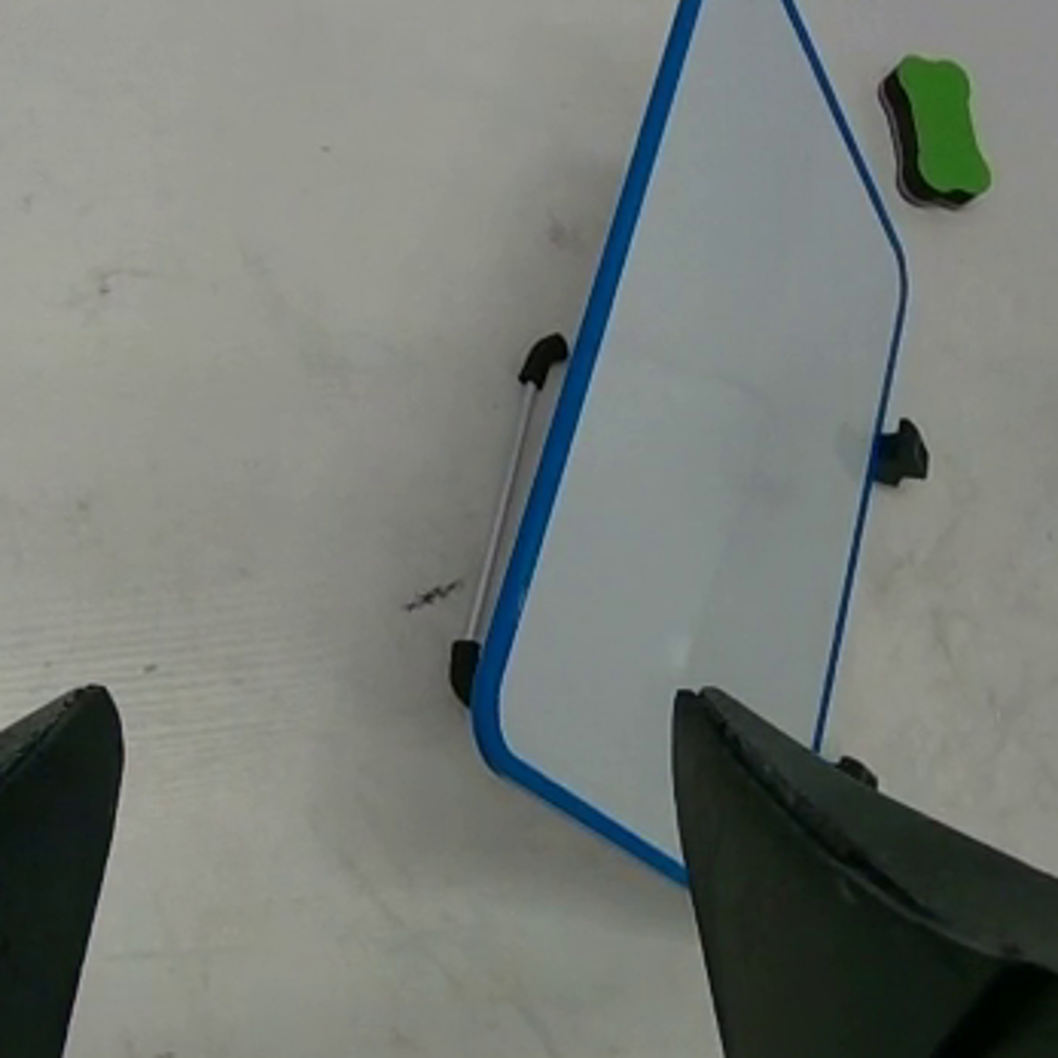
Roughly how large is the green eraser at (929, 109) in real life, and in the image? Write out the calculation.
True size ≈ 7.5 cm
Edge pixels: (918, 57), (950, 206)
Size in pixels = √((950 - 918)² + (206 - 57)²) = 152 px
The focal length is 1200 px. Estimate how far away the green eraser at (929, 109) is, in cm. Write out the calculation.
Depth = focal length · true size / size in pixels = 1200 · 7.5 / 152 = 59.2 cm
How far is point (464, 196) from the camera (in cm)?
50.3
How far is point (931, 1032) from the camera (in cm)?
7.2
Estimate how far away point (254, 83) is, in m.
0.490
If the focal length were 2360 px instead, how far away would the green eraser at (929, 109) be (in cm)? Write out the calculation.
Depth = focal length · true size / size in pixels = 2360 · 7.5 / 152 = 116.4 cm
